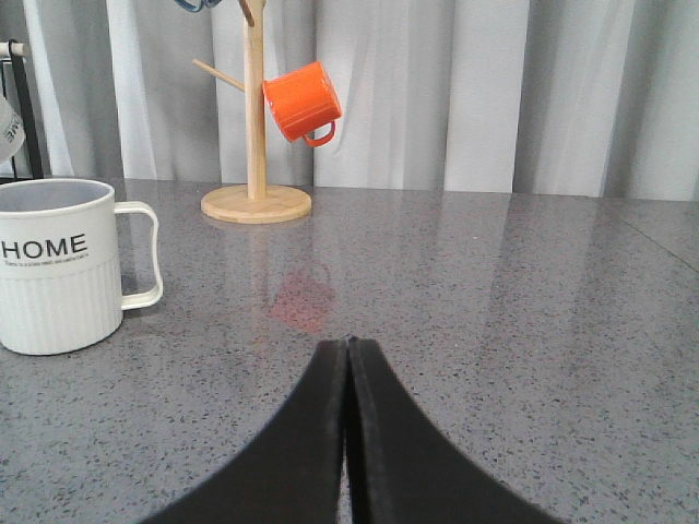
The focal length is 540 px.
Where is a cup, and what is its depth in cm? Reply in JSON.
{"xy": [57, 266], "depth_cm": 32.7}
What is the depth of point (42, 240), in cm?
31.8
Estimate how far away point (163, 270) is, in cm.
47.9
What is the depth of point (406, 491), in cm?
6.2
